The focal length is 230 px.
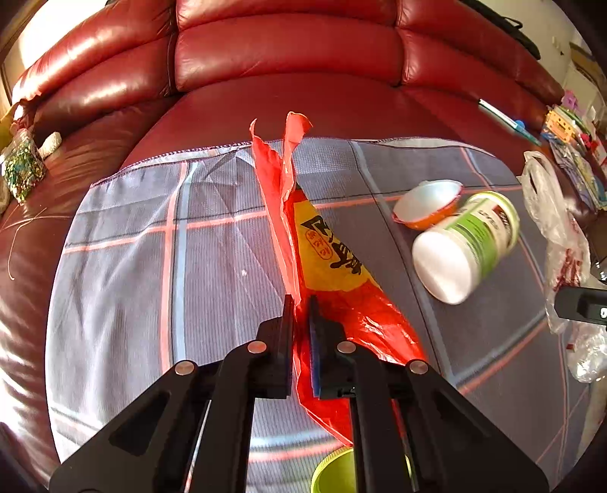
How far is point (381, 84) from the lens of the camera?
52.3 centimetres

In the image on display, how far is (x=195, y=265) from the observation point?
5.86 inches

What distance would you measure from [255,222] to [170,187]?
0.094m

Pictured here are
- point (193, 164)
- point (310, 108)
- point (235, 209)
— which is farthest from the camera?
point (310, 108)

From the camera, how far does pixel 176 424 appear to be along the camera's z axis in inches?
1.58

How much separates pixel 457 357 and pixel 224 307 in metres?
0.156

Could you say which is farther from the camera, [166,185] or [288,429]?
[166,185]

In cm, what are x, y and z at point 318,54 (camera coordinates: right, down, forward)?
(5.2, -53.3, 48.9)

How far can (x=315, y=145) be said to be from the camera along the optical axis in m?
0.209

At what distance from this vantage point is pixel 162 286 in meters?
0.139

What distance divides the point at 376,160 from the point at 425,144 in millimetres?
84

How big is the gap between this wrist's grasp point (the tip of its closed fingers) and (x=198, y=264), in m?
0.075

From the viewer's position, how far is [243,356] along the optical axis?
0.070m

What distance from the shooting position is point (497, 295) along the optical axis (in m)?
0.138

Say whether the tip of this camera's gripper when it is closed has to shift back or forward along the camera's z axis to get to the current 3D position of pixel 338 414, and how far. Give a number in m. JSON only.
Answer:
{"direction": "back", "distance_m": 0.035}

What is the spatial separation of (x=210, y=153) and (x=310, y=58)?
53.1cm

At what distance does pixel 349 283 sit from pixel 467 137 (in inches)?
21.49

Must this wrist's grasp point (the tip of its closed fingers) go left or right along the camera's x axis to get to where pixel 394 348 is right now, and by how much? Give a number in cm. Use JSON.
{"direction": "right", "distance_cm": 4.6}

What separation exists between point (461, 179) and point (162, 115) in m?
0.613

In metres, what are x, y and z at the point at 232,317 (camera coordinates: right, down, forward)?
(-0.041, 0.043, 0.132)

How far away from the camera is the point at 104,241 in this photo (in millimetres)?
155

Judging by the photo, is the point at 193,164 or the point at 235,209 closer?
the point at 235,209

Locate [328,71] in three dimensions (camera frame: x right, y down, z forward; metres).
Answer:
(0.079, -0.492, 0.527)

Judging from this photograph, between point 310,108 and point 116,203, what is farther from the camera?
point 310,108

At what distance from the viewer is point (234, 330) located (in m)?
0.127

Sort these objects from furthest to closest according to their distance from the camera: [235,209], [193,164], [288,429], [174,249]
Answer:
[193,164] > [235,209] > [174,249] > [288,429]

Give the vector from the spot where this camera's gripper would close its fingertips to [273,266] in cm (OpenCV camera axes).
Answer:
(-1.7, -2.1, 2.0)
